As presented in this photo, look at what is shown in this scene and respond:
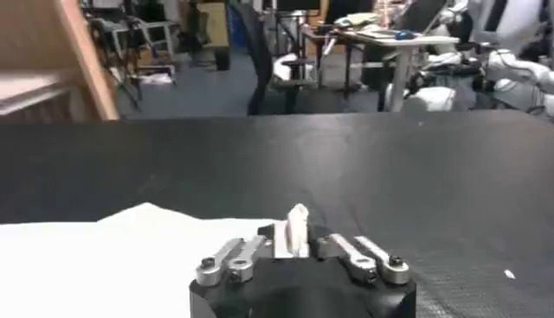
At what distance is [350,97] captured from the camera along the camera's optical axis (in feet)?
11.077

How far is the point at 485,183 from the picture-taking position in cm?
29.2

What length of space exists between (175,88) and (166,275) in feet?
14.150

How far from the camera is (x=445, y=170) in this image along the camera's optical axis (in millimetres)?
318

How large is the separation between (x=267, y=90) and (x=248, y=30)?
0.297 m

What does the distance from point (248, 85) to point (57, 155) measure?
400.3 cm

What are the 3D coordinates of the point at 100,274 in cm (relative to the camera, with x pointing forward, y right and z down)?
(20.5, -13.1, 8.2)

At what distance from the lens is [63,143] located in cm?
42.6

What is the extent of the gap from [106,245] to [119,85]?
428.2 cm

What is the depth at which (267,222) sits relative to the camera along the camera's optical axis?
0.810 ft

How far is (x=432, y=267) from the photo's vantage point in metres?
0.203

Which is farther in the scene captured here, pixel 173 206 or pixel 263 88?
pixel 263 88

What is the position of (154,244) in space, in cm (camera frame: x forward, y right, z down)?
(23.0, -10.2, 6.7)

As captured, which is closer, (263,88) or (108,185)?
(108,185)

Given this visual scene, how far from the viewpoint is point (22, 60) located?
3.917ft

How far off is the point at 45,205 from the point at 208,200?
0.170 m

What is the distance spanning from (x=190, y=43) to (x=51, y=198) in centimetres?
651.4

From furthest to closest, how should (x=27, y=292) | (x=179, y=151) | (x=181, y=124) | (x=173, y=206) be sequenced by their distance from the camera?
(x=181, y=124) > (x=179, y=151) > (x=173, y=206) > (x=27, y=292)

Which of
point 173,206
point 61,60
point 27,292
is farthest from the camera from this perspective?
point 61,60

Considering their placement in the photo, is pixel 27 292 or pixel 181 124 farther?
pixel 181 124

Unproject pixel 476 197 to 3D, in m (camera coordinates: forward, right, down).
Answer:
(0.273, 0.193, 0.034)

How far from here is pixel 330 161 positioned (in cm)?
34.6

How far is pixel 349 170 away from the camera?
32.6 cm
